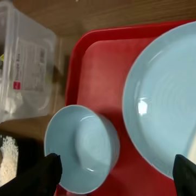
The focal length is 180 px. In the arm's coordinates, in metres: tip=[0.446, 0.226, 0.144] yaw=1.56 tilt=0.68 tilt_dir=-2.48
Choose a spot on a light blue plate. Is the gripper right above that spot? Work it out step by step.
Light blue plate: pixel (160, 98)
Going straight down, the gripper lands at: (167, 134)
Error right in the picture ≈ -0.008 m
Error up in the picture ≈ 0.046 m
Picture right, in the arm's axes = (cos(yaw), sin(yaw)) = (cos(1.56), sin(1.56)) = (0.011, 1.000)
Picture up, in the arm's axes = (-sin(yaw), cos(yaw)) = (-1.000, 0.011)
Move = error right · picture right + error up · picture up = -0.008 · (0.011, 1.000) + 0.046 · (-1.000, 0.011) = (-0.046, -0.007) m
Goal = tip + move = (0.446, 0.226) + (-0.046, -0.007) = (0.400, 0.219) m
Length of the move = √((-0.046)² + (-0.007)²) = 0.047 m
Lined up (within 0.02 m)? 0.047 ≥ 0.02, so no
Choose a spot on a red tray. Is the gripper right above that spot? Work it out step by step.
Red tray: pixel (101, 71)
Going straight down, the gripper lands at: (167, 134)
Error right in the picture ≈ -0.103 m
Error up in the picture ≈ 0.092 m
Picture right, in the arm's axes = (cos(yaw), sin(yaw)) = (cos(1.56), sin(1.56)) = (0.011, 1.000)
Picture up, in the arm's axes = (-sin(yaw), cos(yaw)) = (-1.000, 0.011)
Move = error right · picture right + error up · picture up = -0.103 · (0.011, 1.000) + 0.092 · (-1.000, 0.011) = (-0.093, -0.102) m
Goal = tip + move = (0.446, 0.226) + (-0.093, -0.102) = (0.353, 0.124) m
Length of the move = √((-0.093)² + (-0.102)²) = 0.138 m
Lined up (within 0.02 m)? 0.138 ≥ 0.02, so no
